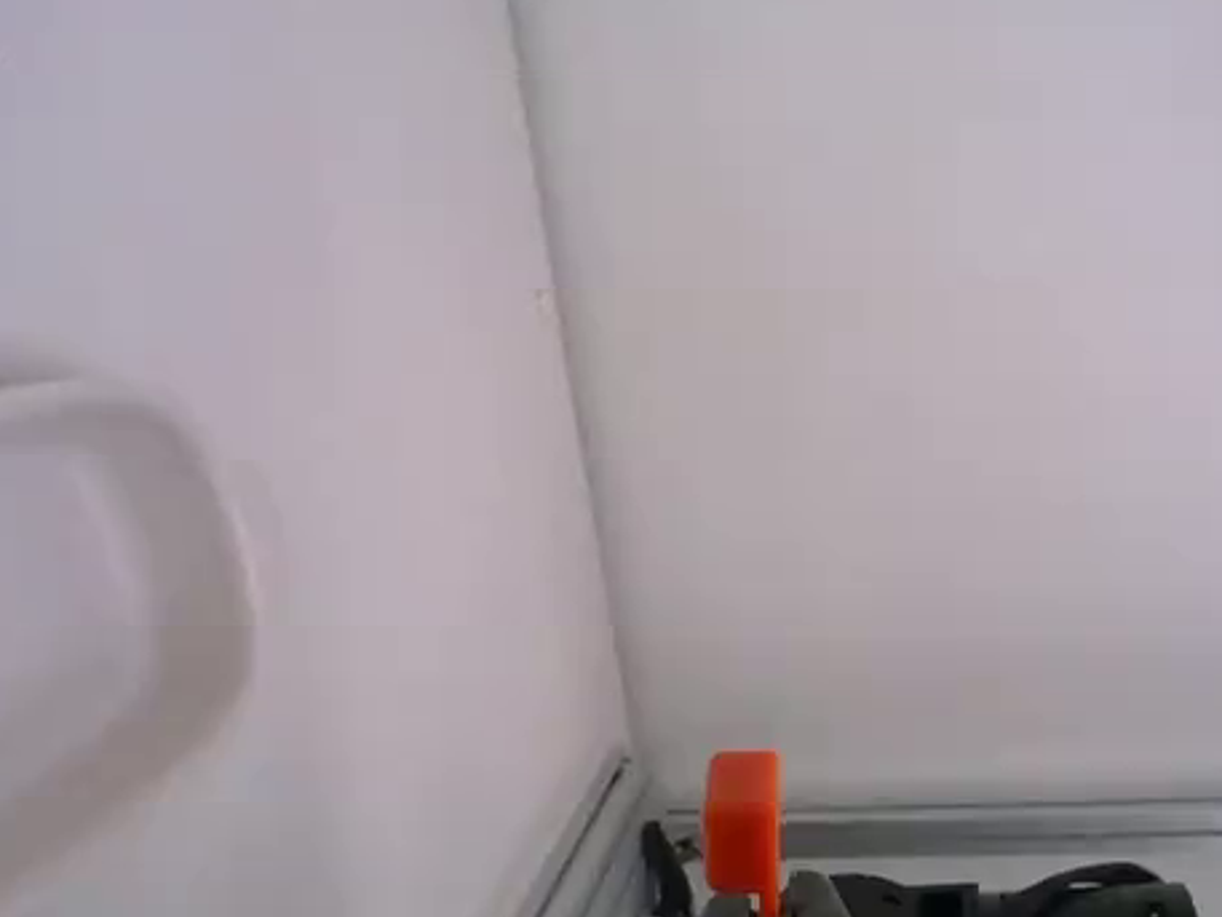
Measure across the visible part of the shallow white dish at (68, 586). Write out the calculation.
Actual span ≈ 15.3 cm
Edges: (69, 383), (69, 851)
Apparent span = 851 - 383 = 468 px
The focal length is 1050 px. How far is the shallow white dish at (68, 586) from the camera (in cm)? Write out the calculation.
Depth = focal length × actual span / apparent span = 1050 × 15.3 / 468 = 34.3 cm
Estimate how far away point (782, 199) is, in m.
0.848
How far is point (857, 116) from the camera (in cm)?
81.7
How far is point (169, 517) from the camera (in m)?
0.398
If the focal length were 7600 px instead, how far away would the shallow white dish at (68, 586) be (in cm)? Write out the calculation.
Depth = focal length × actual span / apparent span = 7600 × 15.3 / 468 = 248.5 cm
